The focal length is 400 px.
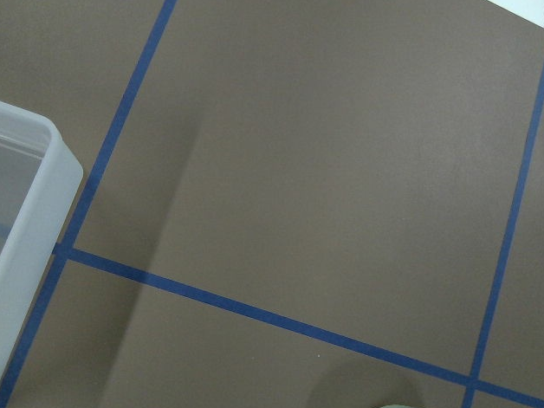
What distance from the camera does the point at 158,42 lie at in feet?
1.214

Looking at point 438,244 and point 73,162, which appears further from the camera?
point 438,244

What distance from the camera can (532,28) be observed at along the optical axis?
45.0 cm

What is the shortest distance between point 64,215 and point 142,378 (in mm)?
150

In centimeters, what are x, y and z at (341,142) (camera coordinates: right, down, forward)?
(6.8, -6.0, 39.2)

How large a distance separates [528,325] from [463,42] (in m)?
0.302

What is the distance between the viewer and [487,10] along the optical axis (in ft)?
1.448

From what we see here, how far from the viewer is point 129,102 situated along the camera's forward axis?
35.9 cm

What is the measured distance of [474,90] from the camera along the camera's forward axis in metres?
0.427

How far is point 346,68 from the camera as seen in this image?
0.402 metres

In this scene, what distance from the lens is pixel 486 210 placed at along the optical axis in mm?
413

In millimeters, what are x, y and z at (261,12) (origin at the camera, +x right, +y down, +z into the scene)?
(-10, -186, 392)

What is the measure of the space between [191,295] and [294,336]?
0.100 meters

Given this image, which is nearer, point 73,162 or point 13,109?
point 13,109

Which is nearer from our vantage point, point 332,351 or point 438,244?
point 332,351

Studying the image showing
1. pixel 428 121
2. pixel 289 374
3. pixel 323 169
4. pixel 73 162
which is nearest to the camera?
pixel 73 162

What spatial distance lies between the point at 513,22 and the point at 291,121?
0.284 m

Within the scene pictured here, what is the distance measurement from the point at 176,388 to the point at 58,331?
0.108 metres

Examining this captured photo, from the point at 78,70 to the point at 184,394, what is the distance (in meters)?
0.295

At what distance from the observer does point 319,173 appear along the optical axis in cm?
38.5

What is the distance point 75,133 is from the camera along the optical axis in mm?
348

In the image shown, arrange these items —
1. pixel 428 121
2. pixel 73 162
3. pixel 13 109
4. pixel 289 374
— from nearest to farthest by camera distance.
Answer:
pixel 13 109, pixel 73 162, pixel 289 374, pixel 428 121

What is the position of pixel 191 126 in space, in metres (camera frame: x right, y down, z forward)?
(-0.074, -0.070, 0.367)
